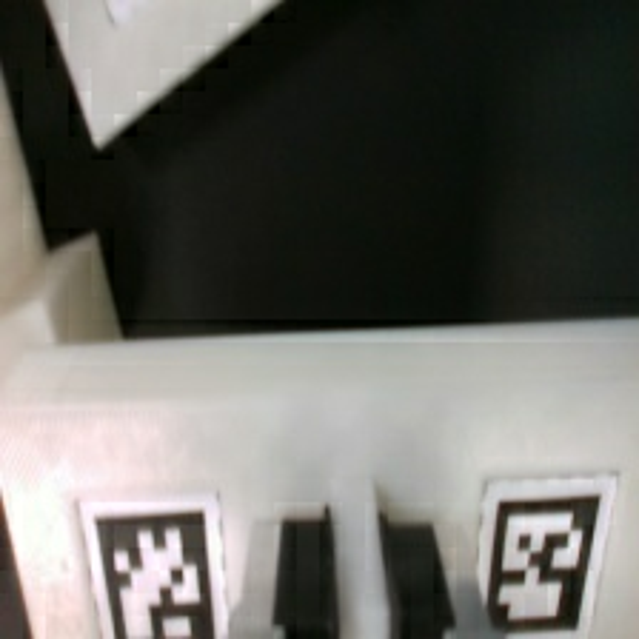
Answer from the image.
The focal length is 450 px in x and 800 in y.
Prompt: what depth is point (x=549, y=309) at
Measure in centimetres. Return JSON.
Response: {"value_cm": 13.6}

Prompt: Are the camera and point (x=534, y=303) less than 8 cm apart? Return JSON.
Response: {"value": false}

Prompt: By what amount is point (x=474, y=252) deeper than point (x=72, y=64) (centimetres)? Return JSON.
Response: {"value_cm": 2.0}

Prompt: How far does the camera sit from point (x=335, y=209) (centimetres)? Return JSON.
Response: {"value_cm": 12.6}

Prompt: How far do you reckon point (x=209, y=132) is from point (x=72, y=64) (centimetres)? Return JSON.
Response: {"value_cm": 3.3}

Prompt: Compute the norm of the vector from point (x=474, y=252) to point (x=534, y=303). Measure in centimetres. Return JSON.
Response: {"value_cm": 2.2}

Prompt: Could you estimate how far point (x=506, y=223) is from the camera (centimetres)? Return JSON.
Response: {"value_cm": 12.9}

